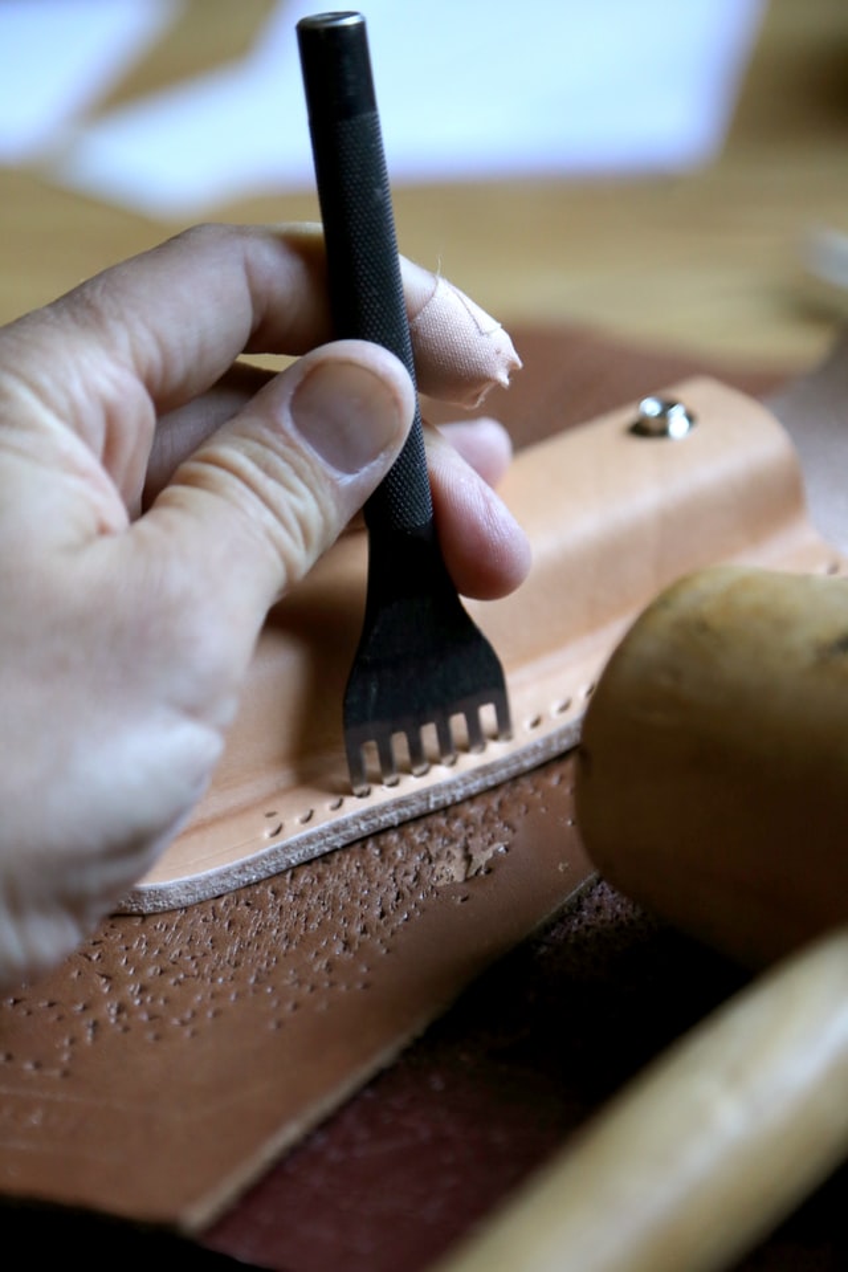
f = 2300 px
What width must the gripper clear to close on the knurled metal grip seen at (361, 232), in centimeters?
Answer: 0.9 cm
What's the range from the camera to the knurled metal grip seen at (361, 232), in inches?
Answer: 11.9 in
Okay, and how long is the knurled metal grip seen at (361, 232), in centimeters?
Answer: 6.8 cm
